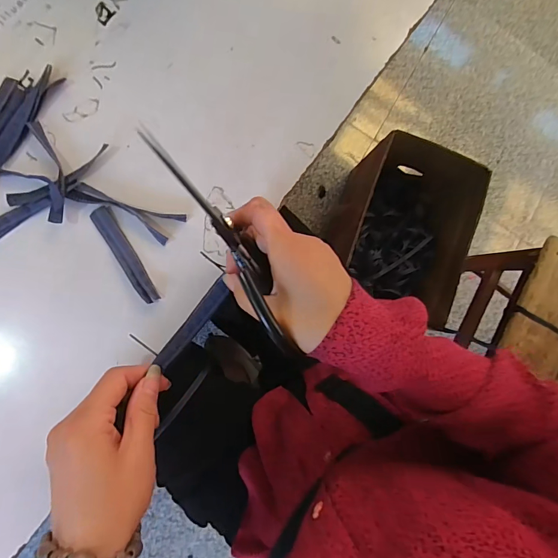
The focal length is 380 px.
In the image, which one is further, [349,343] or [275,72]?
[275,72]

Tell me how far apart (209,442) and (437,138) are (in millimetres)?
1164

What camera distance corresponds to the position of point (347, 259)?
0.89m

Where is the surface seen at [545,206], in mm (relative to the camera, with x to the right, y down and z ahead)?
(922, -250, 1301)

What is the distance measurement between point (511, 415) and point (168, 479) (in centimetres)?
45.1

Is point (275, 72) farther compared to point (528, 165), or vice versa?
point (528, 165)

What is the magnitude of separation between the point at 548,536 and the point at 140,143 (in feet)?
1.31

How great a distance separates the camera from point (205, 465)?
0.55m

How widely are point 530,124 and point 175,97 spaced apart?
4.688 feet

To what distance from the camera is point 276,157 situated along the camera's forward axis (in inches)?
13.31

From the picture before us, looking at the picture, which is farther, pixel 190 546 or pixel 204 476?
pixel 190 546

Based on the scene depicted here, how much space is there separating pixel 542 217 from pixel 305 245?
1.38 metres

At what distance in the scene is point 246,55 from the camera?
33.8cm

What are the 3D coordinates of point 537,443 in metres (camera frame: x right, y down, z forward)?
(0.184, 0.117, 0.268)

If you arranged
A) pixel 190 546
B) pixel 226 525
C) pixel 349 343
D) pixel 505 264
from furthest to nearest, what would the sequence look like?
pixel 190 546, pixel 505 264, pixel 226 525, pixel 349 343

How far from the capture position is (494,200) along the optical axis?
4.148ft

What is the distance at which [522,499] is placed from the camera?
248mm

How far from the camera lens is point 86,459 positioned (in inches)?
9.16

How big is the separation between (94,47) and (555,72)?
1.62m

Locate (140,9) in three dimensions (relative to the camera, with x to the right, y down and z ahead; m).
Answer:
(-0.120, -0.234, 0.326)

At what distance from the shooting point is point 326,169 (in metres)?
1.18

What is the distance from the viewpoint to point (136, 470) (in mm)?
245

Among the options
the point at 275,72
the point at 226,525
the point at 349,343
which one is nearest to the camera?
the point at 349,343
